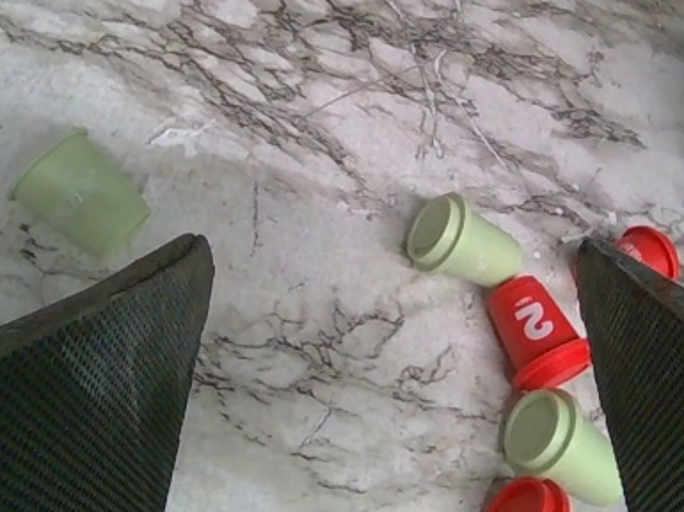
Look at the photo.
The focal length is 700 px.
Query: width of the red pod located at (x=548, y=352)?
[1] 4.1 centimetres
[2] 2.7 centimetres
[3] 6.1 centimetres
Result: 2
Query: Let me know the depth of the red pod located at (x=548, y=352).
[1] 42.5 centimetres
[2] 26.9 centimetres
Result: 2
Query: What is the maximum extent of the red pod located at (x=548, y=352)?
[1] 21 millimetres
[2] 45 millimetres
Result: 2
